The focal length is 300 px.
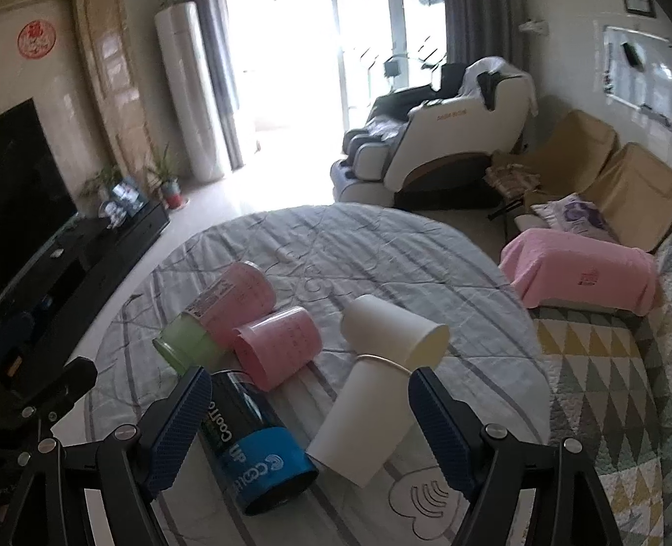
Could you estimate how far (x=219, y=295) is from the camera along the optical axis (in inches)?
11.00

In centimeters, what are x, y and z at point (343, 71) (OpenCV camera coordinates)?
(10.4, -179.2, 226.2)

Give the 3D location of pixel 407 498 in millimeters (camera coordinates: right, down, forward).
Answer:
(61, 173, 183)

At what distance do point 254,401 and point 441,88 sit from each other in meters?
2.336

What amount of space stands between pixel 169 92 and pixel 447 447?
2.962 metres

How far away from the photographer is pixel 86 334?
3.877ft

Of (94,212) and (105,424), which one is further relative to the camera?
(94,212)

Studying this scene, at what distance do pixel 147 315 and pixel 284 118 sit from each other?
330.4cm

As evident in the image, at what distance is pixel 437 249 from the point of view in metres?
0.413

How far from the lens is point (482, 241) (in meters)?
1.621

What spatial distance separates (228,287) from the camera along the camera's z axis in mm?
287

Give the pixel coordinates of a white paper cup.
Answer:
(363, 422)

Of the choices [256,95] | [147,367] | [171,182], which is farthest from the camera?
[256,95]

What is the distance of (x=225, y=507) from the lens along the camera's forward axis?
177mm

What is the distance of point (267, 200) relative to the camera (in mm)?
2053

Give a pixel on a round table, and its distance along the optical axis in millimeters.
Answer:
[412, 261], 398 millimeters

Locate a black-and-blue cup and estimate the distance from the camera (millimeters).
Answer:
(255,452), 167 millimeters

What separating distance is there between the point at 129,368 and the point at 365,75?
110.72 inches

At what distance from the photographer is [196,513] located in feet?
0.554

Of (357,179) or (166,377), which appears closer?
(166,377)
